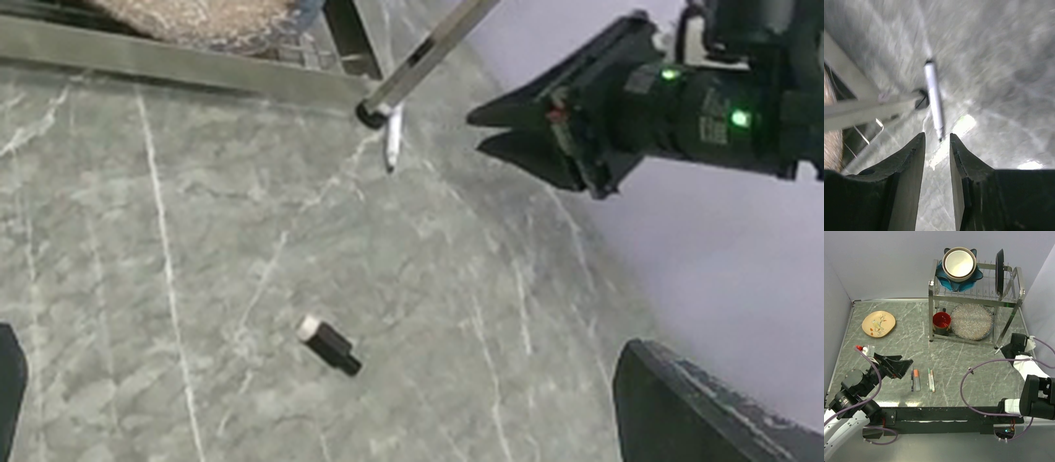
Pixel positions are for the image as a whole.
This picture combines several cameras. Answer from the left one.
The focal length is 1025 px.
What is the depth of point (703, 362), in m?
0.86
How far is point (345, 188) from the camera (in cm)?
65.8
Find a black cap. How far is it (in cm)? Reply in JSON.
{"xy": [332, 346], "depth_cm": 55.4}
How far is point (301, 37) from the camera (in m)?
0.65
